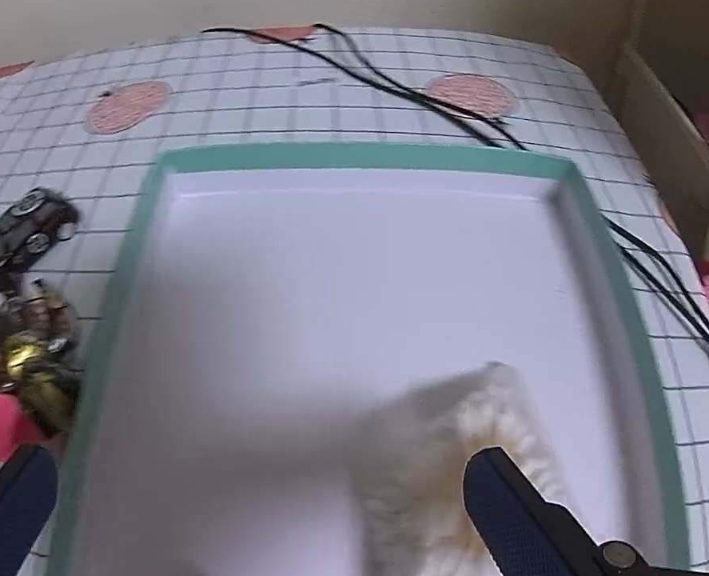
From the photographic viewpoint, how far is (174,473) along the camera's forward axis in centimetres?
17.3

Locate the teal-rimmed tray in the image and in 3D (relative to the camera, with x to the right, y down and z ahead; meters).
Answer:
(120, 318), at (-0.099, 0.013, 0.192)

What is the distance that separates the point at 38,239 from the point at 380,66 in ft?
0.916

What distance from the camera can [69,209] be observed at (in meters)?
0.240

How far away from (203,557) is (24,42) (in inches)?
21.54

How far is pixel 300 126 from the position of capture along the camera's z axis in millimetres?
310

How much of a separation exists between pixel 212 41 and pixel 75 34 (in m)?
0.175

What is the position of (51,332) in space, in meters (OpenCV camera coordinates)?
(-0.134, 0.020, 0.189)

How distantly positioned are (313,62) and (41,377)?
30.9 cm

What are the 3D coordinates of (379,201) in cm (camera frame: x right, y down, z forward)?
(1.4, -4.6, 26.3)

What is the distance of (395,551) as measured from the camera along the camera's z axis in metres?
0.145

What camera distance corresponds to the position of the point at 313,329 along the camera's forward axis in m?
0.215

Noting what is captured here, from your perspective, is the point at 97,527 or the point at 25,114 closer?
the point at 97,527

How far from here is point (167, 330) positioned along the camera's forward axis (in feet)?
0.693

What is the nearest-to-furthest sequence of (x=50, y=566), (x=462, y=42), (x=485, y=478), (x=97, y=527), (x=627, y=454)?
(x=485, y=478), (x=50, y=566), (x=97, y=527), (x=627, y=454), (x=462, y=42)

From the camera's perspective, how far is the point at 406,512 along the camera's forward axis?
0.150m

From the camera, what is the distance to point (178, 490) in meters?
0.170
